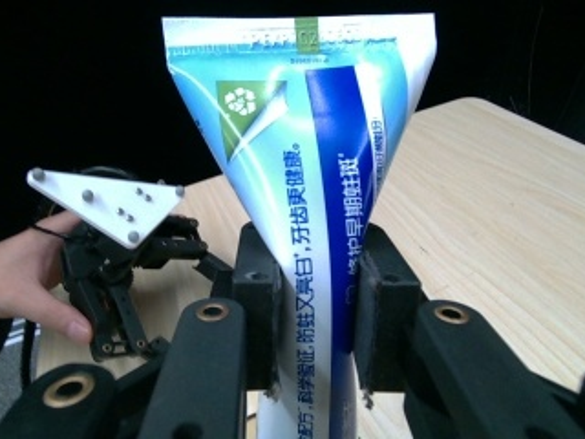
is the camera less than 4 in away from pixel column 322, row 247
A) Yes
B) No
A
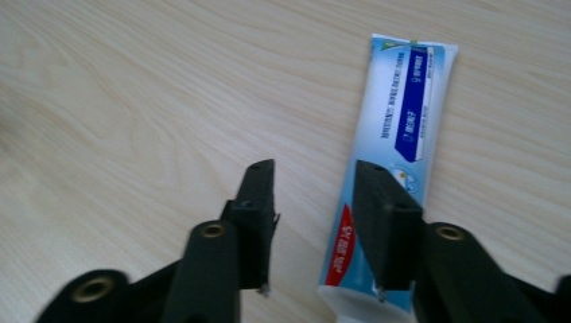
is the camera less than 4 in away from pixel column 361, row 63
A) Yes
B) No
B
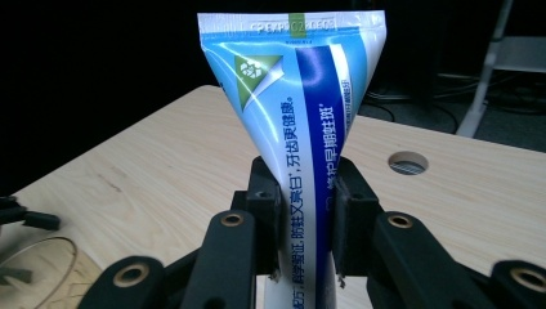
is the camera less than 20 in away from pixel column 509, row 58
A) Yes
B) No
B
